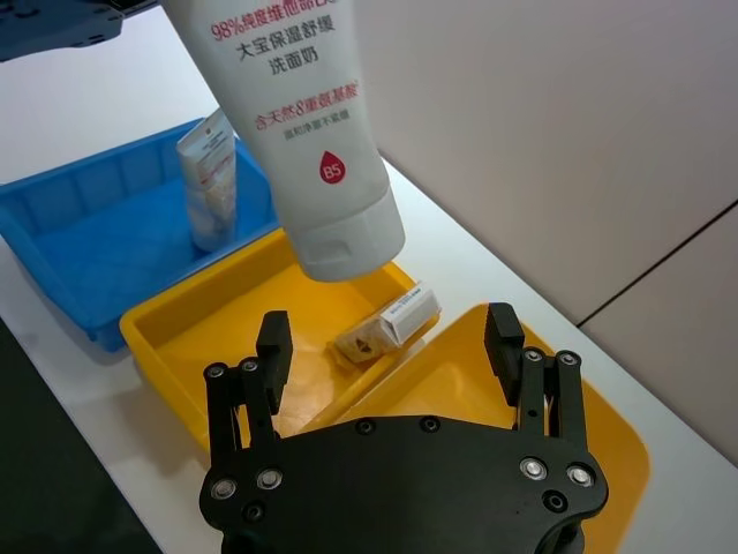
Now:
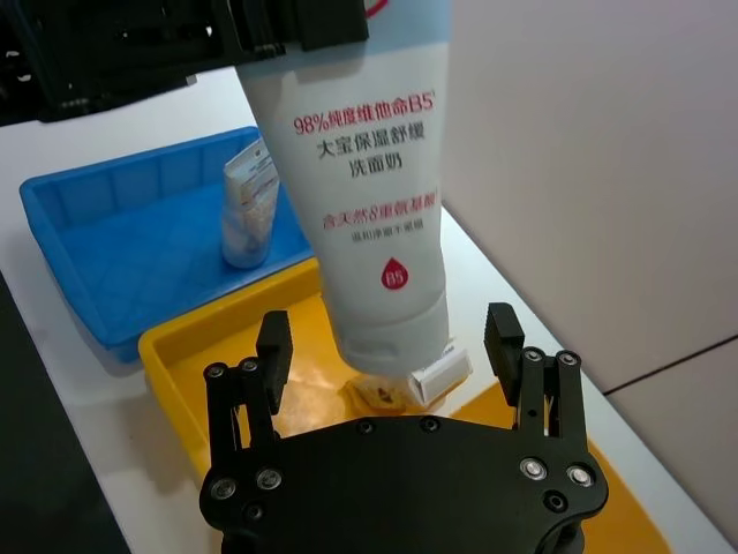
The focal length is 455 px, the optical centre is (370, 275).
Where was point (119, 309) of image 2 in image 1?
[100, 304]
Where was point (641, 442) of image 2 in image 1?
[617, 363]
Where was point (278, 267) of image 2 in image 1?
[246, 241]
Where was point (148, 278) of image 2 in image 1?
[124, 272]
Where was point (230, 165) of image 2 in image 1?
[182, 143]
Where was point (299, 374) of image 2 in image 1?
hidden
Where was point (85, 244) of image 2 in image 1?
[59, 248]
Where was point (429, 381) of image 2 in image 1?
[400, 321]
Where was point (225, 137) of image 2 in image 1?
[178, 131]
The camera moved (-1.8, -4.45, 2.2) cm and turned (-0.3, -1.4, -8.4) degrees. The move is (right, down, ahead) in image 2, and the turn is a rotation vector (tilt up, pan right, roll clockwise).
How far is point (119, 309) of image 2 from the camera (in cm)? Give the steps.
In image 1: (100, 304)
Lens distortion: small
With the camera's turn undone = (100, 304) rotated by (0.3, 1.4, 8.4) degrees = (114, 263)
Parallax in y = 263 - 309 = -46 px
Pixels from centre = 263 - 275 = -12 px
Depth = (focal length · move down - pixels from centre · move ahead) / parallax = (455 · (-4.45) - (-12) · 2.2) / (-46) = (-2024.75 - (-26.4)) / (-46) = -1998.35 / (-46) = 43.4 cm
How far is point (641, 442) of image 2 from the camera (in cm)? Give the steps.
In image 1: (617, 363)
Lens distortion: small
With the camera's turn undone = (617, 363) rotated by (0.3, 1.4, 8.4) degrees = (616, 398)
Parallax in y = 398 - 442 = -44 px
Pixels from centre = 398 - 275 = 123 px
Depth = (focal length · move down - pixels from centre · move ahead) / parallax = (455 · (-4.45) - 123 · 2.2) / (-44) = (-2024.75 - 270.6) / (-44) = -2295.35 / (-44) = 52.2 cm
